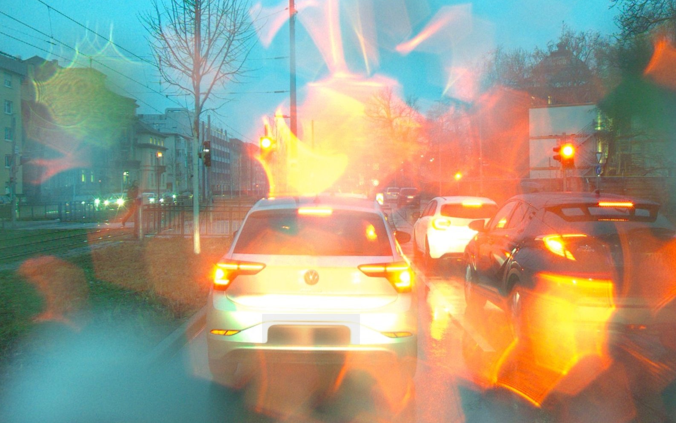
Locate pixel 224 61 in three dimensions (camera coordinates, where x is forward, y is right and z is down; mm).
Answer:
(14375, -2372, -2997)

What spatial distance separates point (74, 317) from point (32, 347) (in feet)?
5.60

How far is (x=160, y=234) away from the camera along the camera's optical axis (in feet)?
69.2

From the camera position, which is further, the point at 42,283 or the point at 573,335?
the point at 42,283

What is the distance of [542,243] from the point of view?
6.30 m

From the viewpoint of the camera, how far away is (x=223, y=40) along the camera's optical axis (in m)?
14.8

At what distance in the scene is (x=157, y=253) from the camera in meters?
15.9

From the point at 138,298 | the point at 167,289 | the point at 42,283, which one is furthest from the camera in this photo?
the point at 42,283

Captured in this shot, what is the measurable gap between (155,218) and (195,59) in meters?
10.1

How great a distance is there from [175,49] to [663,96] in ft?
33.5

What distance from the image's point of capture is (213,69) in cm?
1482

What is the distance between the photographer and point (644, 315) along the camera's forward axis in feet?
19.4

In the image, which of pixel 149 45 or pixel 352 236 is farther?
pixel 149 45

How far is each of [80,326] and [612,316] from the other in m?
5.25

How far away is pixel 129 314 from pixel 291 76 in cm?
2456

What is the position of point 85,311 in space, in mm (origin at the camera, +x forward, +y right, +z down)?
(8174, -2950, 1110)

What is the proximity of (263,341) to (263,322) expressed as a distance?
14 cm

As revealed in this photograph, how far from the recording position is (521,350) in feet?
20.2

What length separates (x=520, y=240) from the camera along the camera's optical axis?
6.57 metres

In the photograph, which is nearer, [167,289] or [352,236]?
[352,236]

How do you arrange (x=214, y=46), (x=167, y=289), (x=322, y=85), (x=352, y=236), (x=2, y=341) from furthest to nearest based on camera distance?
(x=322, y=85), (x=214, y=46), (x=167, y=289), (x=2, y=341), (x=352, y=236)

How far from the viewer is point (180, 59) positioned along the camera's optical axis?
47.4 ft

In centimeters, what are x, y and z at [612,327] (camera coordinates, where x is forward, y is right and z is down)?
(597, 241, 97)
